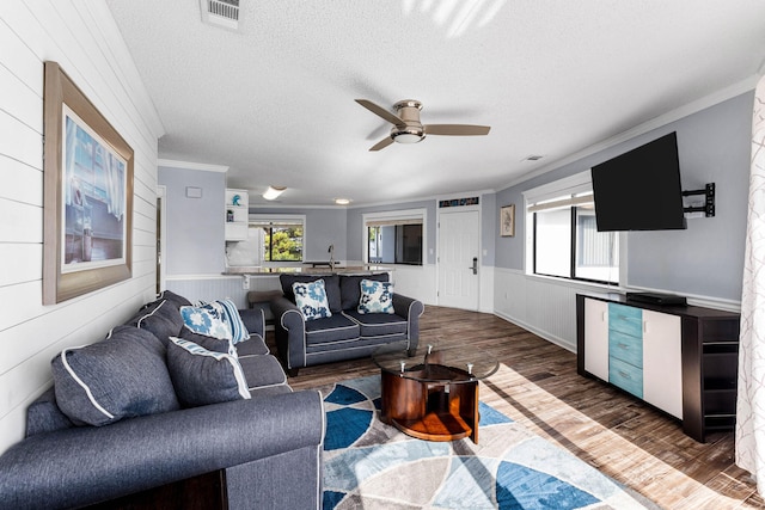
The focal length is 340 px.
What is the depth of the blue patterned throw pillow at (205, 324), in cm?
250.4
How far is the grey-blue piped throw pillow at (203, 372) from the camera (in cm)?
138.2
